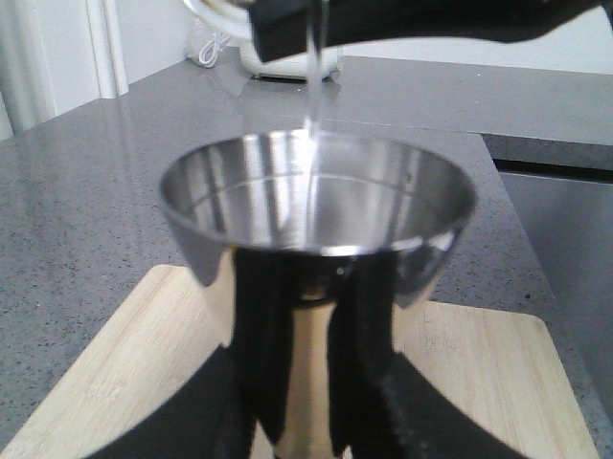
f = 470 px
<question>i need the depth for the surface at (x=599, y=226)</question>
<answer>77.6cm</answer>
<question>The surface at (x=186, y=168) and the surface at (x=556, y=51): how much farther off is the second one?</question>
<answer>113.6cm</answer>
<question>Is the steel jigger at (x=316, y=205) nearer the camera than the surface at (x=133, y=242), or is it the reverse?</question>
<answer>the steel jigger at (x=316, y=205)</answer>
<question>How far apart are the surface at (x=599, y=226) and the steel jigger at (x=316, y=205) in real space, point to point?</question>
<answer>82.6cm</answer>
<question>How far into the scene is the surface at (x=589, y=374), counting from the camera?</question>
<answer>31.7cm</answer>
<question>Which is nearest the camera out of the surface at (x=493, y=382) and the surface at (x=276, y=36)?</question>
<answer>the surface at (x=276, y=36)</answer>
